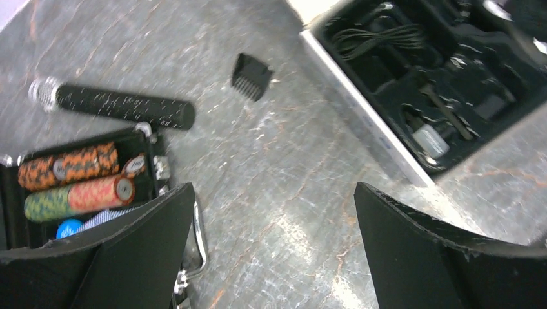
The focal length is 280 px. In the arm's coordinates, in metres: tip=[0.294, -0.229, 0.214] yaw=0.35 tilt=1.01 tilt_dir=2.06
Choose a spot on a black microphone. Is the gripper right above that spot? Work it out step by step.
Black microphone: at (164, 112)
Spot straight below the gripper: (308, 188)
Offset right in the picture ≈ -0.174 m
Offset up in the picture ≈ 0.094 m
Picture right, in the arm's axes = (cos(yaw), sin(yaw)) = (cos(0.35), sin(0.35)) = (0.939, 0.343)
Picture up, in the arm's axes = (-sin(yaw), cos(yaw)) = (-0.343, 0.939)
Move = offset right × picture right + offset up × picture up = -0.174 × (0.939, 0.343) + 0.094 × (-0.343, 0.939) = (-0.196, 0.029) m
Goal = tip + move = (0.294, -0.229) + (-0.196, 0.029) = (0.098, -0.200) m
Length of the move = √((-0.196)² + 0.029²) = 0.198 m
Lined up (within 0.02 m)? 0.198 ≥ 0.02, so no
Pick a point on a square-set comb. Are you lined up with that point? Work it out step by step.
Square-set comb: at (251, 75)
Spot straight below the gripper: (308, 188)
Offset right in the picture ≈ -0.068 m
Offset up in the picture ≈ 0.143 m
Picture right, in the arm's axes = (cos(yaw), sin(yaw)) = (cos(0.35), sin(0.35)) = (0.939, 0.343)
Picture up, in the arm's axes = (-sin(yaw), cos(yaw)) = (-0.343, 0.939)
Move = offset right × picture right + offset up × picture up = -0.068 × (0.939, 0.343) + 0.143 × (-0.343, 0.939) = (-0.113, 0.111) m
Goal = tip + move = (0.294, -0.229) + (-0.113, 0.111) = (0.181, -0.118) m
Length of the move = √((-0.113)² + 0.111²) = 0.158 m
Lined up (within 0.02 m)? 0.158 ≥ 0.02, so no
